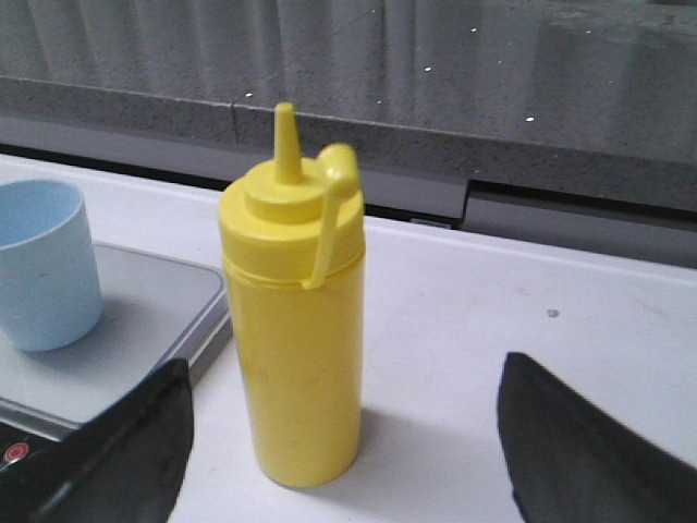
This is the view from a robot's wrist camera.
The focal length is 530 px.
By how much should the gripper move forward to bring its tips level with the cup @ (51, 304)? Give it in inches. 6.9 inches
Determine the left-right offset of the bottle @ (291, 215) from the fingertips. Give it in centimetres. 2.5 centimetres left
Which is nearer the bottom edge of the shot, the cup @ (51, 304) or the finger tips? the finger tips
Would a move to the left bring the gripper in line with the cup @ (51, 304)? yes
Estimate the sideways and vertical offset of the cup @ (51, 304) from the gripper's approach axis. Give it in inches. 6.7 inches left, 2.6 inches down
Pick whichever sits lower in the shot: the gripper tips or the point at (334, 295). the gripper tips
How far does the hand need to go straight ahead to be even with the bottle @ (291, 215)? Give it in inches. 3.9 inches
